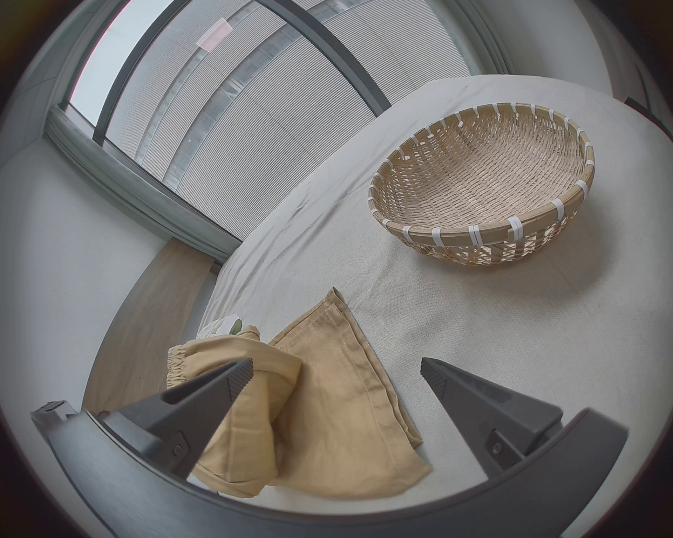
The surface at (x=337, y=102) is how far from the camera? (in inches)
That's 33.8 in.
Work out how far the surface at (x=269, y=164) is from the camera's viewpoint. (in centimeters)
Close to 104.0 cm.
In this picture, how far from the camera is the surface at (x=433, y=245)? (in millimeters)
139 mm from the camera.
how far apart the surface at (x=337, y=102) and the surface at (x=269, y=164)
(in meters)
Somewhere around 0.578 m.
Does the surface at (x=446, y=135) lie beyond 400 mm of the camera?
no
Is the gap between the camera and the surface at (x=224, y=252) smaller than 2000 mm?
yes
